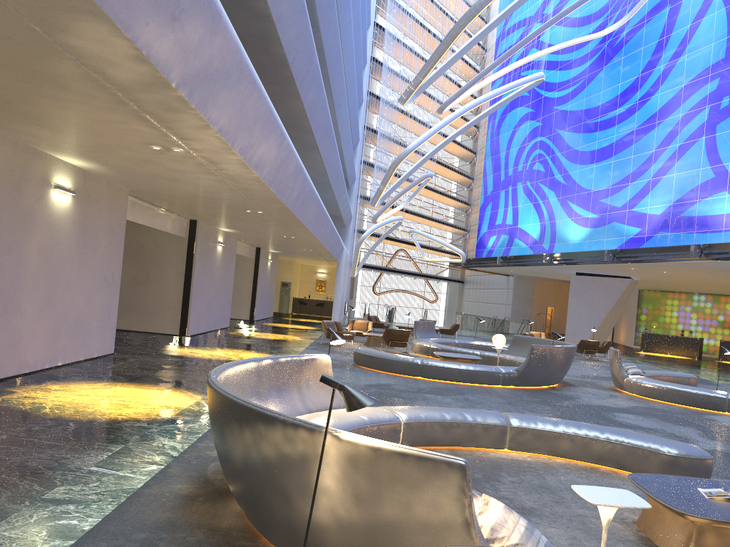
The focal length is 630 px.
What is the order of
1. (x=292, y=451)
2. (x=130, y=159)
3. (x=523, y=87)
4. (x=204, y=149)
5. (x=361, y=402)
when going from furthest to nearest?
(x=523, y=87) → (x=130, y=159) → (x=204, y=149) → (x=292, y=451) → (x=361, y=402)

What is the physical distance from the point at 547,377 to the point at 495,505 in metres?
11.3

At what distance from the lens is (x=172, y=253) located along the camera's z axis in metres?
18.6

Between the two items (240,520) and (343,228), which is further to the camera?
(343,228)

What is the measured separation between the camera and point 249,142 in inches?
344

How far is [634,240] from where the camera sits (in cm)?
2898

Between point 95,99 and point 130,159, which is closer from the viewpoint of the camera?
point 95,99

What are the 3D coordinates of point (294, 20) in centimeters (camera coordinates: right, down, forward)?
(-123, -482, 1107)

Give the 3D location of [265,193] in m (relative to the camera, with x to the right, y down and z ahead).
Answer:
(-1.88, -1.93, 11.97)

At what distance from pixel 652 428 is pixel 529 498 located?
5461 millimetres

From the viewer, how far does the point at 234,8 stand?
11.6 meters

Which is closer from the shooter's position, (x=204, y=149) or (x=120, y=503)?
(x=120, y=503)

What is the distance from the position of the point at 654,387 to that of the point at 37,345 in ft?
39.8

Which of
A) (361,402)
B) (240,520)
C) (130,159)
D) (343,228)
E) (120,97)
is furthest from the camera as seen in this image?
(343,228)

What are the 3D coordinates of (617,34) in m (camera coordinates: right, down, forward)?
(12.58, -12.98, 31.46)

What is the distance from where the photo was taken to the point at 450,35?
18073mm

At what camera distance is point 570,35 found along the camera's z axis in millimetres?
35405

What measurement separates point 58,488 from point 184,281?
1401 cm

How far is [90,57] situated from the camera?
17.0 ft

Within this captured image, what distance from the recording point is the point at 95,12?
168 inches

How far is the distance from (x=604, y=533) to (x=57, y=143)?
8.54 meters

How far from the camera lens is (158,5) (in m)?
4.81

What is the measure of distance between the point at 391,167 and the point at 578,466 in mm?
21030
